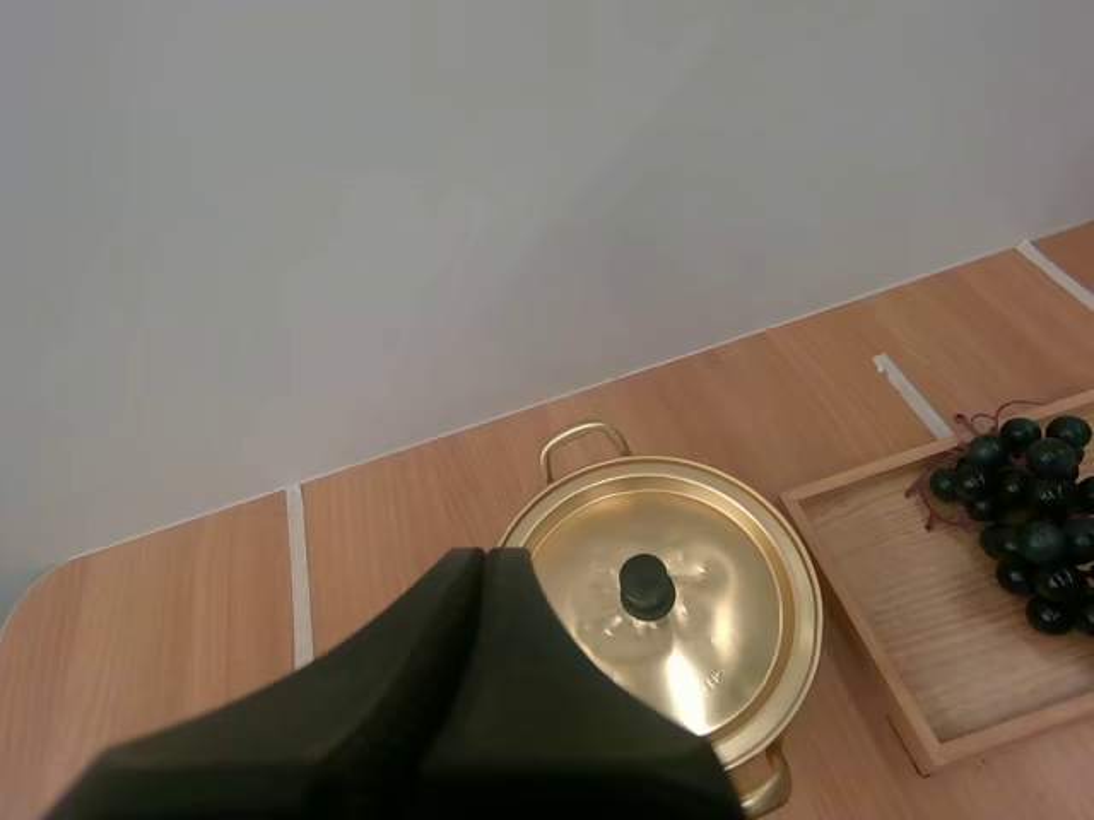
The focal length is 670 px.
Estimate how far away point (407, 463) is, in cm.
50.6
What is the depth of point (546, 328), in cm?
46.2
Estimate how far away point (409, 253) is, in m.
0.386
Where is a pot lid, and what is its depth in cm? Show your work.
Position in the image: (667, 597)
Edge pixels: (573, 474), (801, 702)
Span in the image = sqrt((801 - 573)^2 + (702 - 474)^2) = 322 px
Physical span: about 16.4 cm
Distance = focal length * physical span / span in the image = 670 * 16.4 / 322 = 34.1 cm
